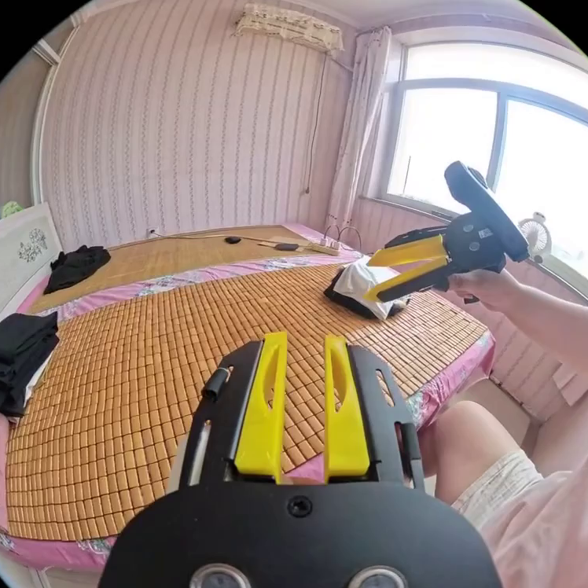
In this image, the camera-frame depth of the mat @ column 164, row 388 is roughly 0.48 m.
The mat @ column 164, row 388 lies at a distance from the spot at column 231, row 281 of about 0.65 m.
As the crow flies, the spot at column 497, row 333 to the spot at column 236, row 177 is 2.62 m.
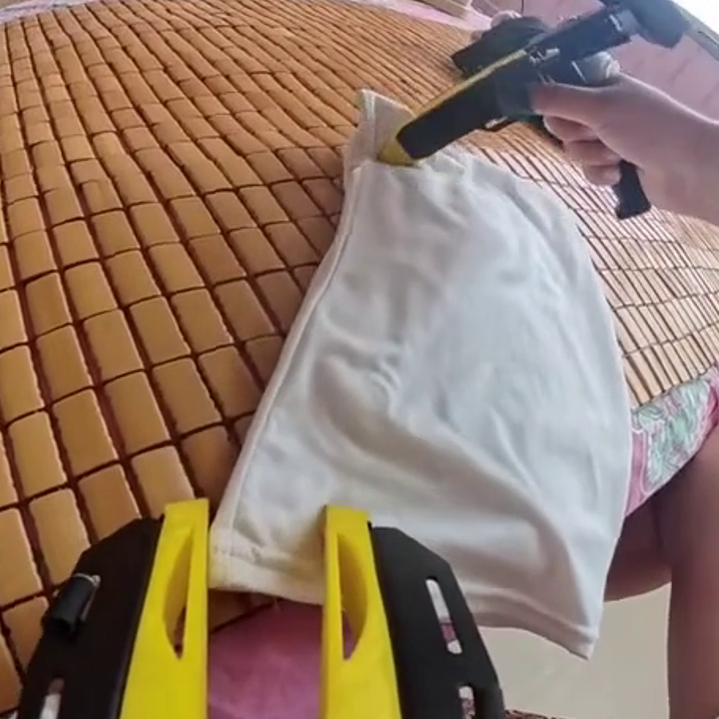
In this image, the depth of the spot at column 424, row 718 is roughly 0.06 m.
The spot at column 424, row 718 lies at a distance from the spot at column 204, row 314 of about 0.23 m.
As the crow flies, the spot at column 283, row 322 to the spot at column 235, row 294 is 0.03 m.
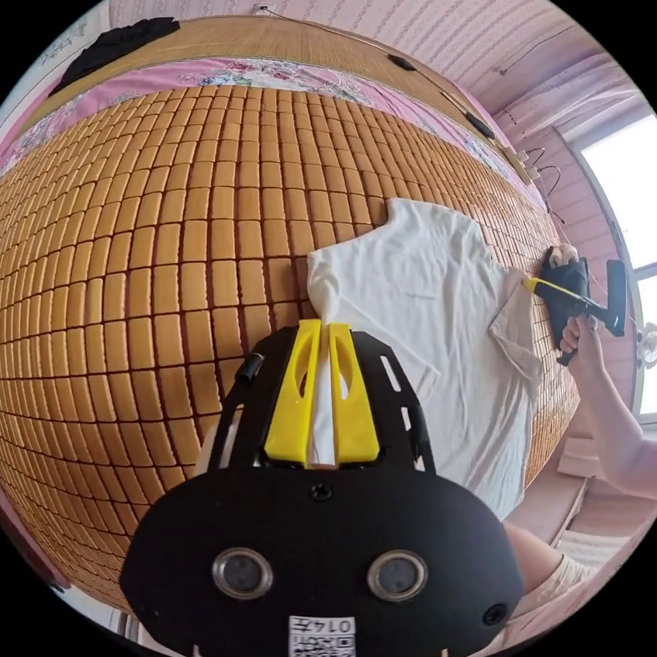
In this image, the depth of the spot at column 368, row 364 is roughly 0.09 m.
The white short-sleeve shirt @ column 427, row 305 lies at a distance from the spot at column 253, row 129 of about 0.32 m.
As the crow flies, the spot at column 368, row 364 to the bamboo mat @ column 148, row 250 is 0.20 m.
